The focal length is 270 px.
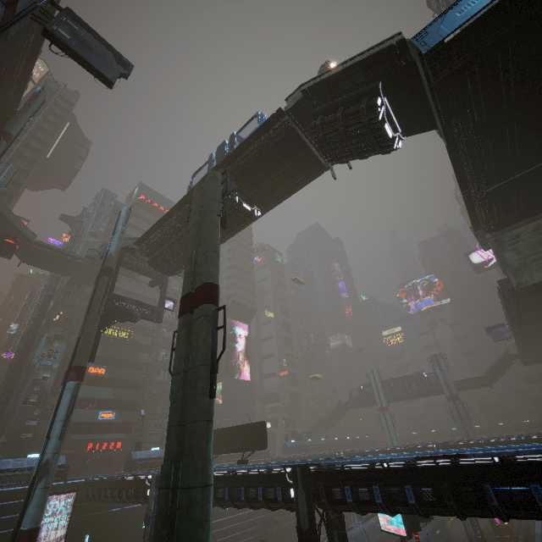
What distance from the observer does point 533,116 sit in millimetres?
14188

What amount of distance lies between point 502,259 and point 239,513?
149 ft

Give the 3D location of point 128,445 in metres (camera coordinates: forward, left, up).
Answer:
(42.06, 22.15, -27.14)

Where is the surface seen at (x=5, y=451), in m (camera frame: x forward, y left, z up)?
(32.38, 31.72, -21.60)

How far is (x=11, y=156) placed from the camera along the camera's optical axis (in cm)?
4353

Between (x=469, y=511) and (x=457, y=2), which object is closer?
(x=469, y=511)

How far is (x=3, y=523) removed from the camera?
2239 centimetres

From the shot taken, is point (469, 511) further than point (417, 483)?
No

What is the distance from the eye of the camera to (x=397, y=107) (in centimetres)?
1418

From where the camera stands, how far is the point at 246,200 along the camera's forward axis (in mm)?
19859

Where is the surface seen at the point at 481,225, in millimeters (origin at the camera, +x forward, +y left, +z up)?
(22094, -17157, 3694)

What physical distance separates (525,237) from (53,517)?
158 feet

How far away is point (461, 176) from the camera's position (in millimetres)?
18062

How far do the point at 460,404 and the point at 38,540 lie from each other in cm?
6297

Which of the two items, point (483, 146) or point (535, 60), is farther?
point (483, 146)

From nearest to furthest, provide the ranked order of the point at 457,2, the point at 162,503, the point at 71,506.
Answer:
the point at 162,503
the point at 457,2
the point at 71,506

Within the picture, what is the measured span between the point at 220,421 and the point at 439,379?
45939 mm

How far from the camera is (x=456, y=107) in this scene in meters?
13.5

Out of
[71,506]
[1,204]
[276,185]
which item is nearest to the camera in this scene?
[276,185]

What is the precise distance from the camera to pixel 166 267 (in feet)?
84.0

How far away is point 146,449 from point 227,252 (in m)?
49.4

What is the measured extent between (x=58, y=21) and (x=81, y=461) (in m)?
47.8

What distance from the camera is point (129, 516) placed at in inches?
1135
